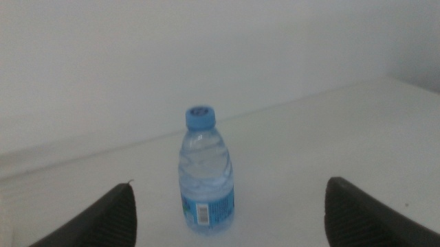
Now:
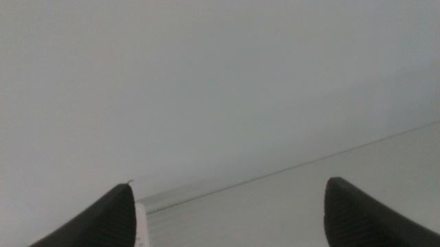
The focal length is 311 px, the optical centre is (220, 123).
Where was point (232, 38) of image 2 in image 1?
out of view
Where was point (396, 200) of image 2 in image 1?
[308, 144]
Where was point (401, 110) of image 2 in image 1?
[312, 65]
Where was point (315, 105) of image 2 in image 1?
[222, 44]
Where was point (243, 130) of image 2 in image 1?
[136, 64]
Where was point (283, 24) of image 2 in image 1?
out of view
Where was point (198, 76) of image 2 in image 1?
out of view
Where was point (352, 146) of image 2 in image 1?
[264, 103]
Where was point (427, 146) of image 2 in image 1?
[338, 101]
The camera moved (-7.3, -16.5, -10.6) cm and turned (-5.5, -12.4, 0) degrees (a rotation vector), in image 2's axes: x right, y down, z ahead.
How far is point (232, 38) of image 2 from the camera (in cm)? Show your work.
Match in image 1: out of view, so can't triangulate
Depth by eye ≈ 54.1 cm
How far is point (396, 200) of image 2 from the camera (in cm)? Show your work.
Match in image 1: (308, 144)
Lens distortion: small
Without the rotation = (308, 144) rotated by (5.5, 12.4, 0) degrees = (387, 115)
Shift in y = 115 − 200 = -85 px
Pixels from centre = 115 − 123 = -8 px
Depth = (focal length × move down − pixels from centre × move ahead) ÷ shift = (311 × (-16.5) − (-8) × (-10.6)) ÷ (-85) = (-5131.5 − 84.8) ÷ (-85) = -5216.3 ÷ (-85) = 61.4 cm
